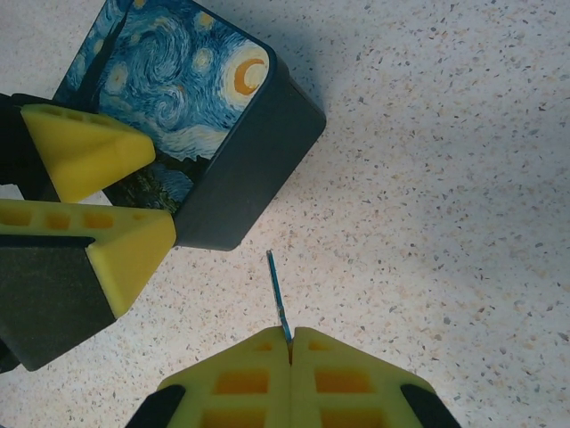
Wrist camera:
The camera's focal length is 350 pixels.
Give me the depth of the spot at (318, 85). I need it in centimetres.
25
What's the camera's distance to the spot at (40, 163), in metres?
0.18
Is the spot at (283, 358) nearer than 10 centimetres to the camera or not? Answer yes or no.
yes
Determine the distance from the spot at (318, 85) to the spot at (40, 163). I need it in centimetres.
18
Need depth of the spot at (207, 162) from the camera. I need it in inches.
7
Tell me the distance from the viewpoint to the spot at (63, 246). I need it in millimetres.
104
